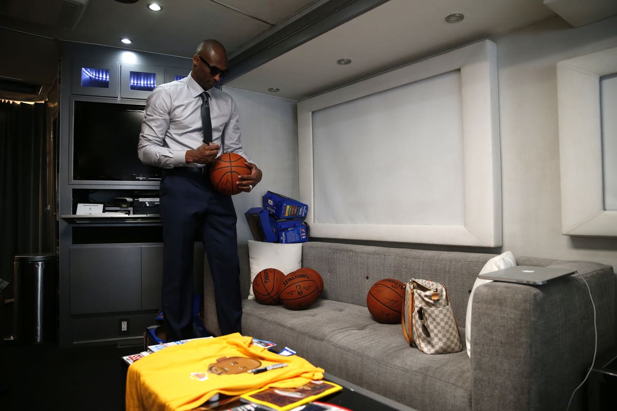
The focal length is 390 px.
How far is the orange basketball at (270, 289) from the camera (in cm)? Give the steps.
Edge pixels: (268, 268), (268, 305)
Real span: about 25.9 cm
Apparent span = 305 - 268 = 37 px
Depth = focal length * real span / apparent span = 390 * 25.9 / 37 = 273.0 cm
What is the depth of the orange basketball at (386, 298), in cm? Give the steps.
Edge pixels: (386, 278), (385, 324)
Real span: about 25.8 cm
Apparent span = sqrt((386 - 385)^2 + (324 - 278)^2) = 46 px
Depth = focal length * real span / apparent span = 390 * 25.8 / 46 = 218.7 cm
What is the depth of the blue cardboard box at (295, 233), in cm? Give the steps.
Edge pixels: (278, 235), (308, 232)
Real span: about 25.5 cm
Apparent span = sqrt((308 - 278)^2 + (235 - 232)^2) = 30 px
Depth = focal length * real span / apparent span = 390 * 25.5 / 30 = 331.5 cm
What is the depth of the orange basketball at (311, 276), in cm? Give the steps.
Edge pixels: (296, 270), (322, 292)
Real span: about 23.8 cm
Apparent span = sqrt((322 - 296)^2 + (292 - 270)^2) = 34 px
Depth = focal length * real span / apparent span = 390 * 23.8 / 34 = 273.0 cm
